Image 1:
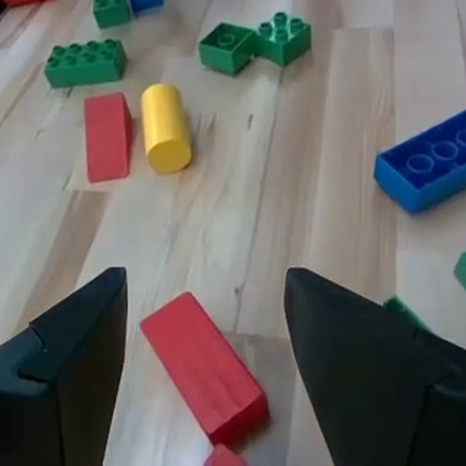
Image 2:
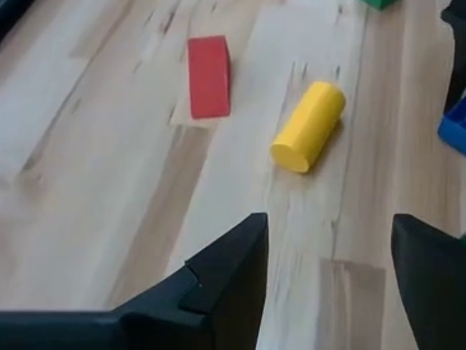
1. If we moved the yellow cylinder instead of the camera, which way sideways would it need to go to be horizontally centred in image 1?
Right
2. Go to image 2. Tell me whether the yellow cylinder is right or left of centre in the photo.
Right
